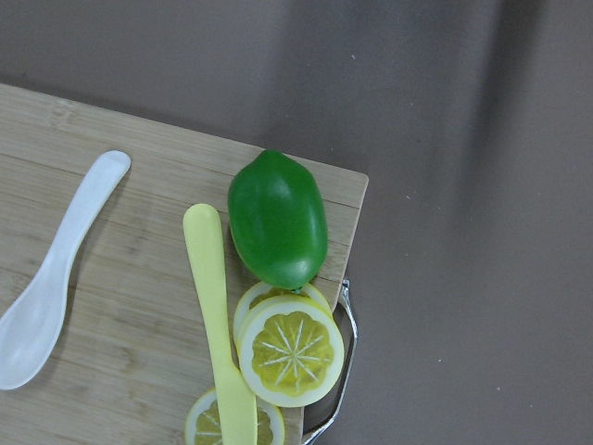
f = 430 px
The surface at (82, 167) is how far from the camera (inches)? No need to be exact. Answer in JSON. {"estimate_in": 10}
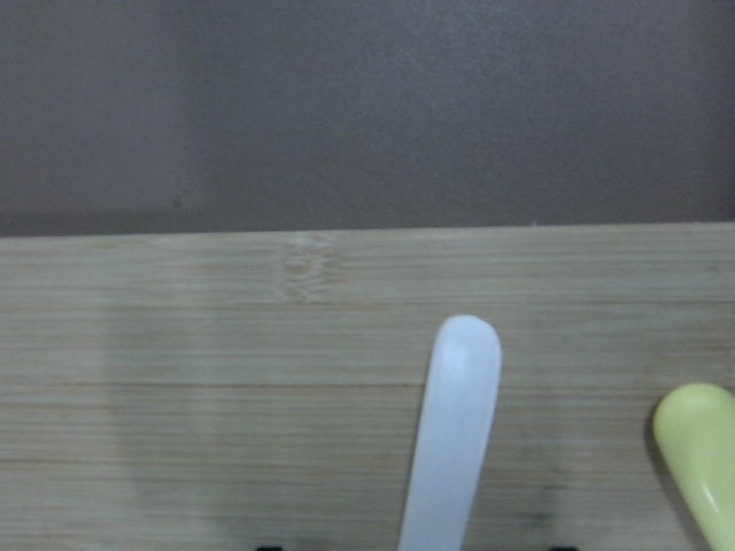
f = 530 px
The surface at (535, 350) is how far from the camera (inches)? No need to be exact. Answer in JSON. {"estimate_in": 5}
